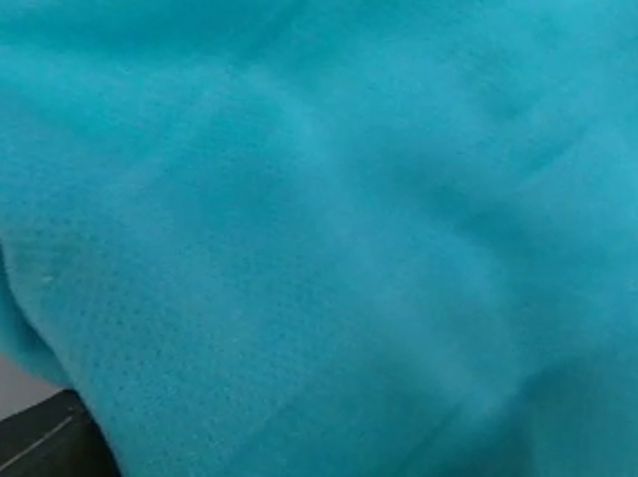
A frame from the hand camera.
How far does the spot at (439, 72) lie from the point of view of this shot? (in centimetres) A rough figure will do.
16
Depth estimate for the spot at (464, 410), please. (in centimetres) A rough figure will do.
15
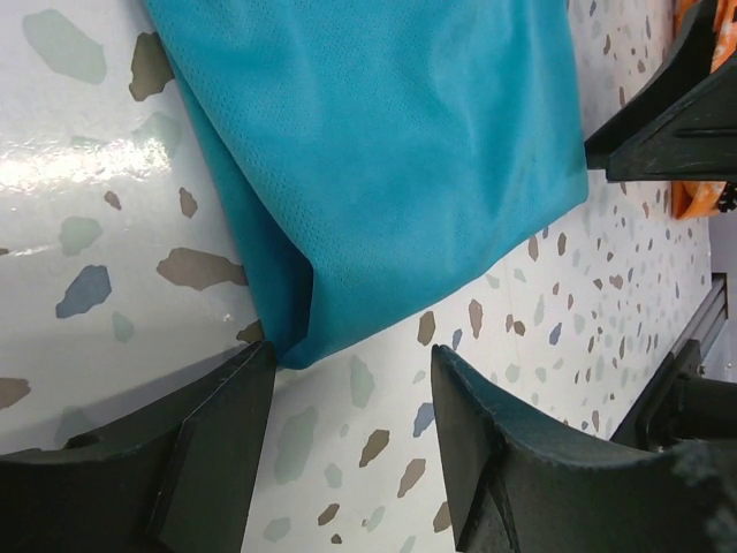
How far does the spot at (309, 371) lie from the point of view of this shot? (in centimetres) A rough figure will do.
16
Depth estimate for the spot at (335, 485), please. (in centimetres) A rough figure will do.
17
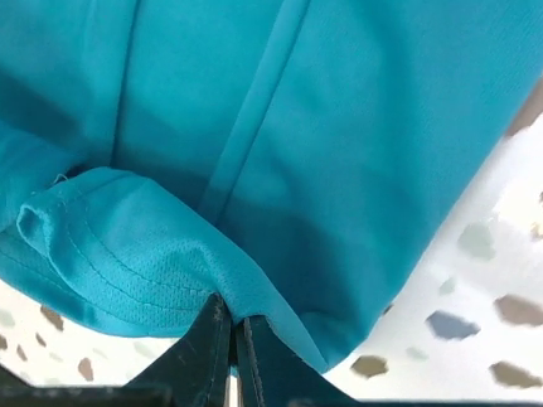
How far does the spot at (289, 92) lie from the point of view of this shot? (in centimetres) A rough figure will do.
18
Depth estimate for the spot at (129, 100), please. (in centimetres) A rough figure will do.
20
